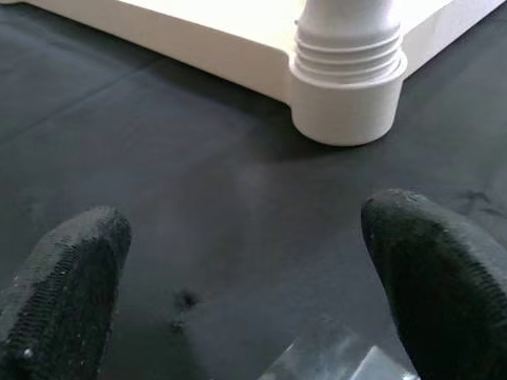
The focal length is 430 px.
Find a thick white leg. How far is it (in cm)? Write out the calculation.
Pixel: (348, 62)
Opposite edges: (297, 30), (399, 30)
Apparent span = 399 - 297 = 102 px
Physical span ≈ 3.9 cm
Depth = focal length · physical span / apparent span = 430 · 3.9 / 102 = 16.4 cm
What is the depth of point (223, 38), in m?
0.229
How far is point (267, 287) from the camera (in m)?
0.143
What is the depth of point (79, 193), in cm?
19.7
